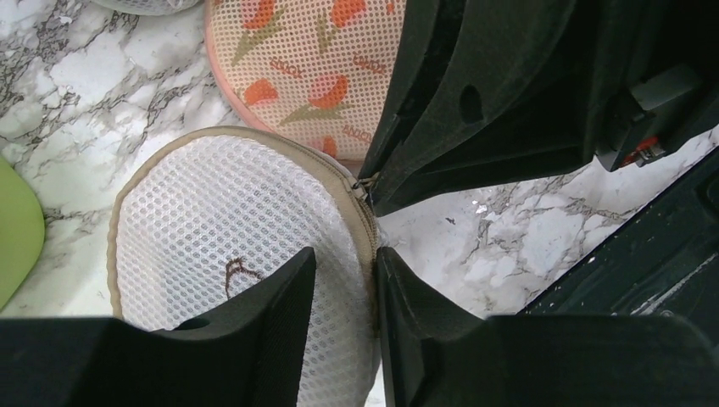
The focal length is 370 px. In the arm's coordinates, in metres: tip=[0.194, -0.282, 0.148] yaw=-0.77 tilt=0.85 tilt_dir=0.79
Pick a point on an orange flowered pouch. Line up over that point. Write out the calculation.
Orange flowered pouch: at (303, 52)
Going straight down, the gripper lands at: (345, 253)
Gap right in the picture ≈ -0.030 m
Gap up in the picture ≈ 0.117 m
Picture right, in the arm's axes = (cos(yaw), sin(yaw)) = (cos(-0.77), sin(-0.77)) = (0.718, -0.696)
Picture up, in the arm's axes = (-sin(yaw), cos(yaw)) = (0.696, 0.718)
Move = gap right × picture right + gap up × picture up = -0.030 × (0.718, -0.696) + 0.117 × (0.696, 0.718) = (0.060, 0.105) m
Target = tip + move = (0.194, -0.282) + (0.060, 0.105) = (0.254, -0.177) m
Distance to move = √(0.060² + 0.105²) = 0.121 m
Lined up already (within 0.02 m)? 0.121 ≥ 0.02, so no
